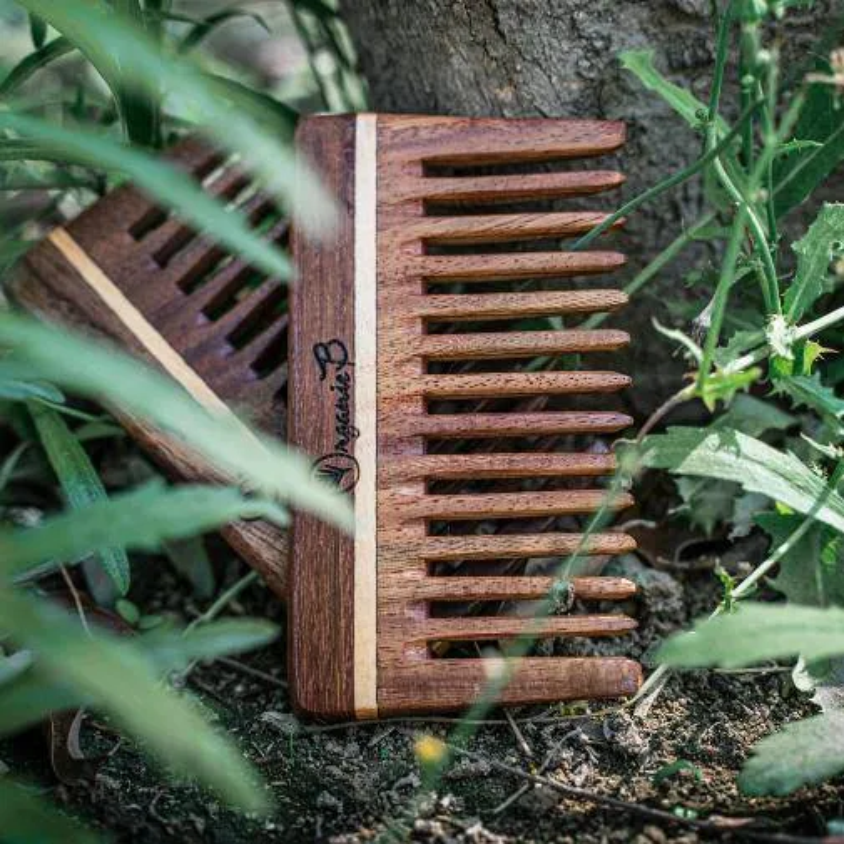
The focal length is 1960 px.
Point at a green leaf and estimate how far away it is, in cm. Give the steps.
Pixel: (77, 482)
Edges: (34, 401), (127, 590)
Size in pixels = sqrt((127 - 34)**2 + (590 - 401)**2) = 211 px
Real size ~ 3.7 cm
Depth = focal length * real size / size in pixels = 1960 * 3.7 / 211 = 34.4 cm
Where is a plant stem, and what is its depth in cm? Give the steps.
Pixel: (666, 183)
Edges: (572, 251), (757, 104)
Size in pixels = sqrt((757 - 572)**2 + (251 - 104)**2) = 236 px
Real size ~ 3.9 cm
Depth = focal length * real size / size in pixels = 1960 * 3.9 / 236 = 32.4 cm
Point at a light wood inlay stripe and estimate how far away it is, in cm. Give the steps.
Pixel: (365, 415)
Edges: (365, 114), (365, 716)
Size in pixels = 716 - 114 = 602 px
Real size ~ 10.2 cm
Depth = focal length * real size / size in pixels = 1960 * 10.2 / 602 = 33.2 cm
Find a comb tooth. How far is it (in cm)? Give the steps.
Pixel: (520, 684)
Edges: (396, 681), (640, 674)
Size in pixels = sqrt((640 - 396)**2 + (681 - 674)**2) = 244 px
Real size ~ 4.0 cm
Depth = focal length * real size / size in pixels = 1960 * 4.0 / 244 = 32.1 cm
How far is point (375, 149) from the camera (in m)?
0.348
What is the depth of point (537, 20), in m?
0.352
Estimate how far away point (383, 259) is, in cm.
34.1
